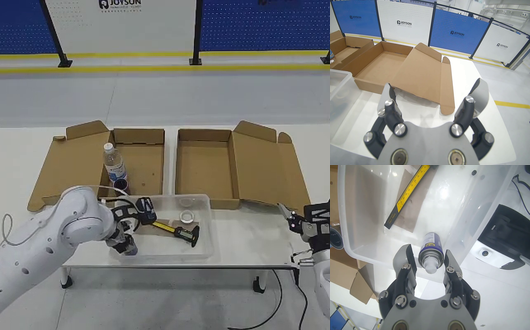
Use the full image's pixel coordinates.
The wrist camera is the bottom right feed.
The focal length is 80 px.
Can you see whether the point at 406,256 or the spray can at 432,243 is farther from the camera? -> The spray can at 432,243
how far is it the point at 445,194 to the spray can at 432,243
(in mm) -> Around 118 mm
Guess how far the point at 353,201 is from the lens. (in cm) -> Around 10.3 cm
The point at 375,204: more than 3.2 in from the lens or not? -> Yes
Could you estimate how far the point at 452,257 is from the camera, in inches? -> Around 4.5 in
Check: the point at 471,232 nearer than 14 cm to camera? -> Yes
